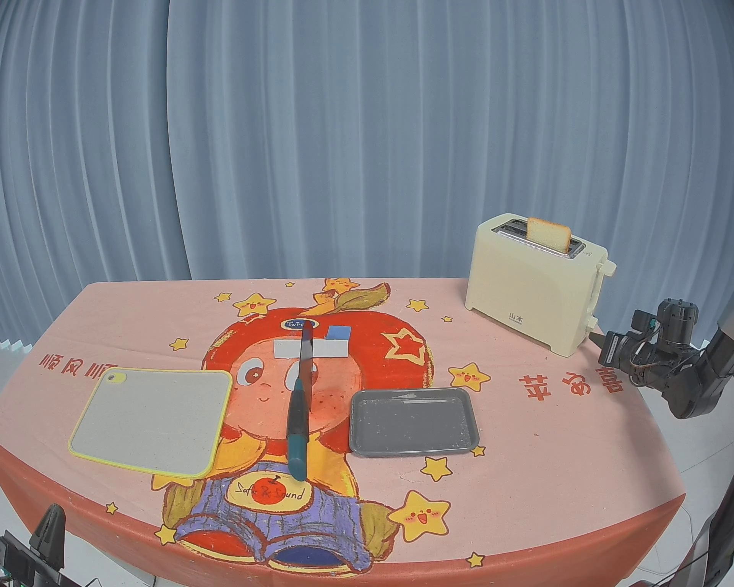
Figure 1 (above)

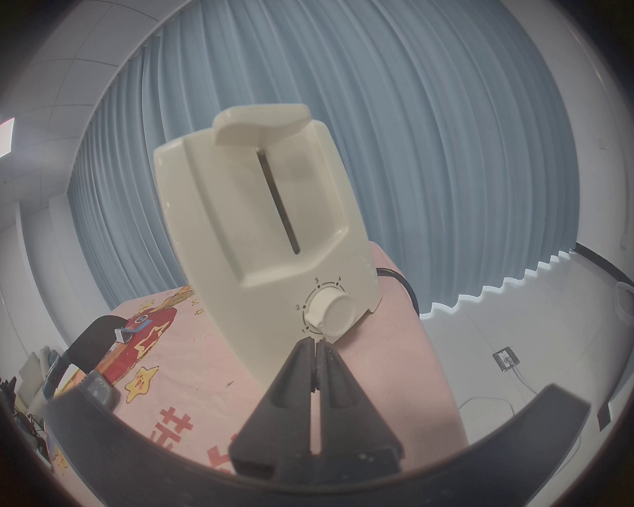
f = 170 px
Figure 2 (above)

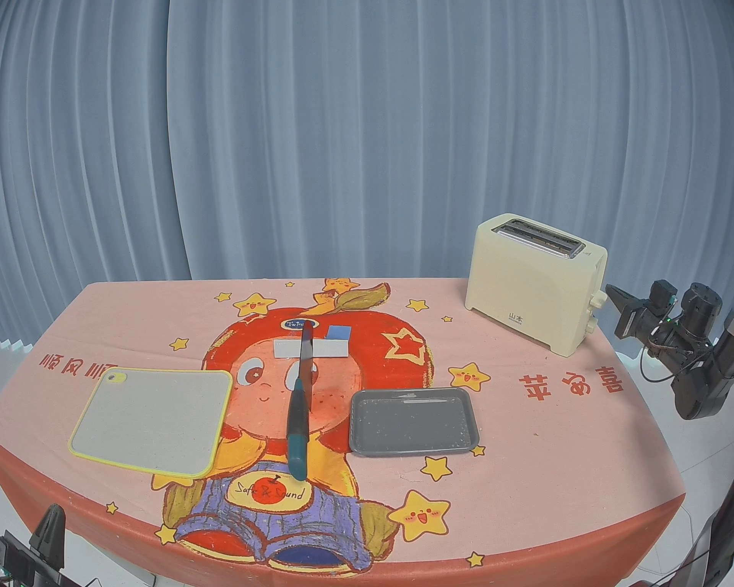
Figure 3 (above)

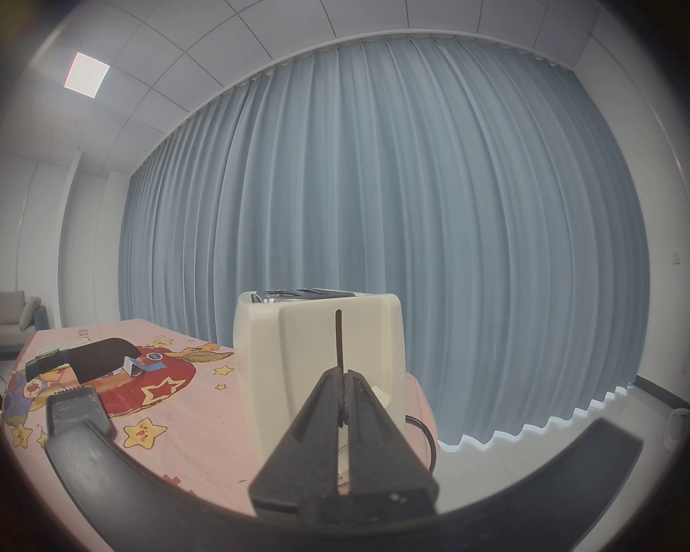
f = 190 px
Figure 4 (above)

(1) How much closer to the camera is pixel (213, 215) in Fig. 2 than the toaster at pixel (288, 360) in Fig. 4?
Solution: 2.2 centimetres
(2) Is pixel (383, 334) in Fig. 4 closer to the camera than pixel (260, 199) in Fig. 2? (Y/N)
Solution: N
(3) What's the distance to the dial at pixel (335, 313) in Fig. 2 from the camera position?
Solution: approximately 9.3 centimetres
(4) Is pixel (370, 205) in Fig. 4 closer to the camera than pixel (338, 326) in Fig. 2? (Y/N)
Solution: N
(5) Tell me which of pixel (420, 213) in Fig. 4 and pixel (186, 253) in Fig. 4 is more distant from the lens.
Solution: pixel (186, 253) in Fig. 4
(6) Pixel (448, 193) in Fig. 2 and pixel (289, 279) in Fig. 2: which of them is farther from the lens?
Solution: pixel (448, 193) in Fig. 2
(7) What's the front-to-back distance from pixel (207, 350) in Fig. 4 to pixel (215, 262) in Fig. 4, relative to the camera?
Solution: approximately 62.4 centimetres
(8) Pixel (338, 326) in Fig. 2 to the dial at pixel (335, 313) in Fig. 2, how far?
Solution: approximately 1.0 centimetres
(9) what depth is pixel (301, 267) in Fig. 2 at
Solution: approximately 9.6 centimetres
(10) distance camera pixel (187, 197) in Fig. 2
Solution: approximately 6.3 centimetres
